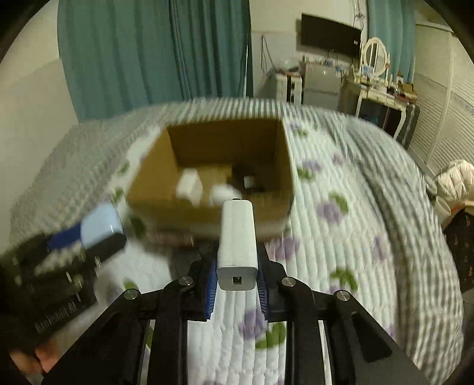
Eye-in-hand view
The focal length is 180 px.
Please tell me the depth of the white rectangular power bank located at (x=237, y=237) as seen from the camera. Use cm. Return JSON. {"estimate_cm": 10.6}
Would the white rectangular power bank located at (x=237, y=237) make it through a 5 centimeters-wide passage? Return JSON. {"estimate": true}
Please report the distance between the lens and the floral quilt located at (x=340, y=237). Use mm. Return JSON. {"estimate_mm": 244}
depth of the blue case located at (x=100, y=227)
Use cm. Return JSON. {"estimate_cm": 11.9}
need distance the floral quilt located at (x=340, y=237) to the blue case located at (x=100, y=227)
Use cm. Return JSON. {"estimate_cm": 30.1}
